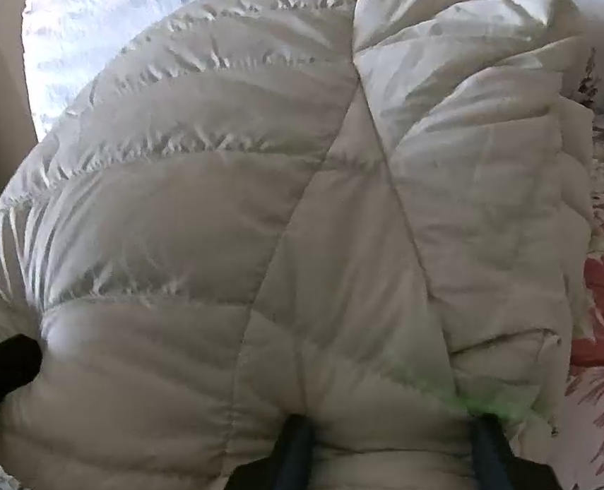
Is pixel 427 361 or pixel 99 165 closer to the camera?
pixel 427 361

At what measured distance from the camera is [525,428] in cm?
10.3

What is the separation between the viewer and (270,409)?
0.370ft

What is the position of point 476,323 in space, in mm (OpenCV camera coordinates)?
(47, 20, 108)

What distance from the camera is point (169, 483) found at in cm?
10.7

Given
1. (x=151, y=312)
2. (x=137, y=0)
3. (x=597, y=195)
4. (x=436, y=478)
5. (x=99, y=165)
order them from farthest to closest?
(x=137, y=0) → (x=597, y=195) → (x=99, y=165) → (x=151, y=312) → (x=436, y=478)

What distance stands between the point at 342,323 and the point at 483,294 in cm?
4.0

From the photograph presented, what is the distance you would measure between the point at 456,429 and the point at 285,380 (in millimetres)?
48

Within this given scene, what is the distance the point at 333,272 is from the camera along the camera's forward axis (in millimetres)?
120

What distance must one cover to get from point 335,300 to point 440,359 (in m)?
0.033

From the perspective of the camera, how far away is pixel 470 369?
0.349 feet

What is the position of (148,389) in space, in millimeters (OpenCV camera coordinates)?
(-44, 38, 111)

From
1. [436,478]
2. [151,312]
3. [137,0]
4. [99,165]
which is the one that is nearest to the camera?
[436,478]

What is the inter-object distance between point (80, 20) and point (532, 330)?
1.752 ft

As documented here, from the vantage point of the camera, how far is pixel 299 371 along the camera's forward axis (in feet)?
0.375

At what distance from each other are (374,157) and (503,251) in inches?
1.91

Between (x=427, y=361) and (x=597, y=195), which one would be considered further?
(x=597, y=195)

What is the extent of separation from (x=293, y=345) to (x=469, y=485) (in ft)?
0.197

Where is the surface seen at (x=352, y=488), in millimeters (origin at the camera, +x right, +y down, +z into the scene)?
(11, 60, 96)

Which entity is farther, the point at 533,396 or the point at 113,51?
the point at 113,51

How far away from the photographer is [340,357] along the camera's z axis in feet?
0.370

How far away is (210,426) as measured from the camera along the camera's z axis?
4.36 inches

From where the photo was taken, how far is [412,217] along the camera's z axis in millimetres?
122
